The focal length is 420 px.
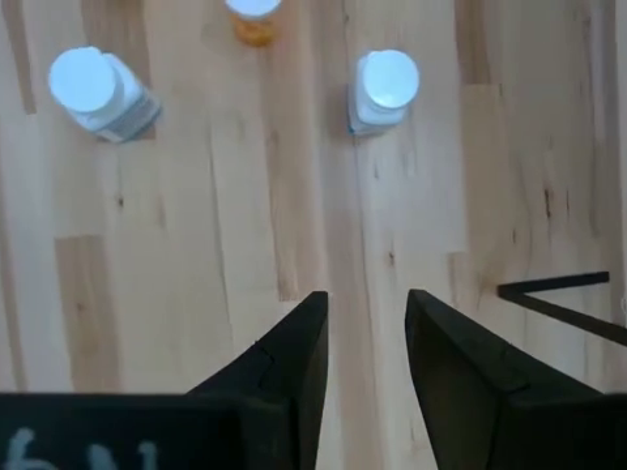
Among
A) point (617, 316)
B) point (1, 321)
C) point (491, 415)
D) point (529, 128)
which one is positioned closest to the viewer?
point (491, 415)

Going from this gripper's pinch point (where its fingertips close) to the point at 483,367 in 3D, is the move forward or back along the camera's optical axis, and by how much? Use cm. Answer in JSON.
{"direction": "back", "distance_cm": 4.3}

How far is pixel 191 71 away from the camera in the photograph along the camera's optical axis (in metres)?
0.350

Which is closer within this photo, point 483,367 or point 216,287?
point 483,367

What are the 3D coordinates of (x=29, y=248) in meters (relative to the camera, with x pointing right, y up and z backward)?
(-0.228, -0.011, -0.347)

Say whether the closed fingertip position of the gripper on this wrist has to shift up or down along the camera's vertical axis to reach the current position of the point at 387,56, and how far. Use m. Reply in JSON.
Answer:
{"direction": "up", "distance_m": 0.138}

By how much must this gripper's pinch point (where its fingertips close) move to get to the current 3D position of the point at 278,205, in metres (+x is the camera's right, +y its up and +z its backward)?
(-0.043, 0.045, -0.256)

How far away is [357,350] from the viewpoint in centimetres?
37.9

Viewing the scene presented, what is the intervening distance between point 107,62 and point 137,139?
0.087 meters

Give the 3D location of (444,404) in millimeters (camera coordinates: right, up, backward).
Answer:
(24, -31, -78)

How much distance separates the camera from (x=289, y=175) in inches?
14.32

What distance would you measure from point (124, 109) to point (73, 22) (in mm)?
114

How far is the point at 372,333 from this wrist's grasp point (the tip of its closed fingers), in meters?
0.282

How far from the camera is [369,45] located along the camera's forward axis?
1.192 ft

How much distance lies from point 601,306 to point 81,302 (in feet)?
1.543

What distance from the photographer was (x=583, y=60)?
0.383 metres

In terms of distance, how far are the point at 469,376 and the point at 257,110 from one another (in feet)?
1.065

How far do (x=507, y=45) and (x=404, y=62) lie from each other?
155 millimetres

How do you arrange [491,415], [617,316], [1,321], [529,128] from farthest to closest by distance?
[529,128] → [1,321] → [617,316] → [491,415]

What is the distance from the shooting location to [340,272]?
373 mm

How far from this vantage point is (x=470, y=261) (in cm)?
38.5

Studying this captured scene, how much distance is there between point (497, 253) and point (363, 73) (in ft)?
0.692

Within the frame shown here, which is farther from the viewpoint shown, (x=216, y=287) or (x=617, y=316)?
(x=216, y=287)

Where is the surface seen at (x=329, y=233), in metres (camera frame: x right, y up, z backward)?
(0.014, 0.002, -0.370)

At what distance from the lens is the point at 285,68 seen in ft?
1.174

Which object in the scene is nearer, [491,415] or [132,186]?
[491,415]

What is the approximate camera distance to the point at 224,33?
35.1 centimetres
